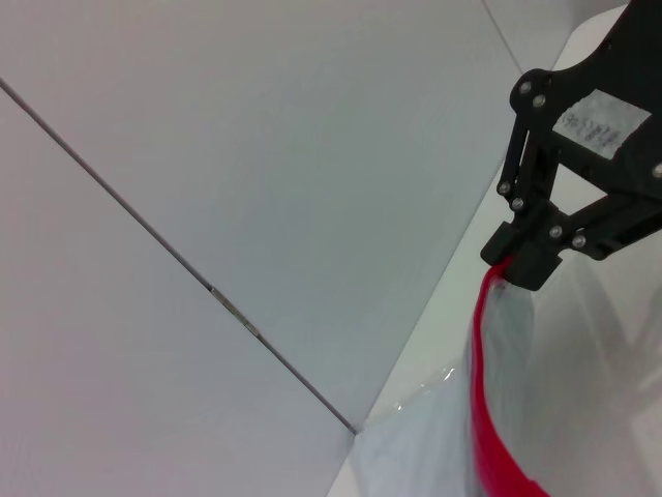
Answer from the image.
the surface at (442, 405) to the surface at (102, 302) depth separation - 79 mm.
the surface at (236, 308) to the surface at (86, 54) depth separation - 53 mm.
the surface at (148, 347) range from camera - 354 mm.
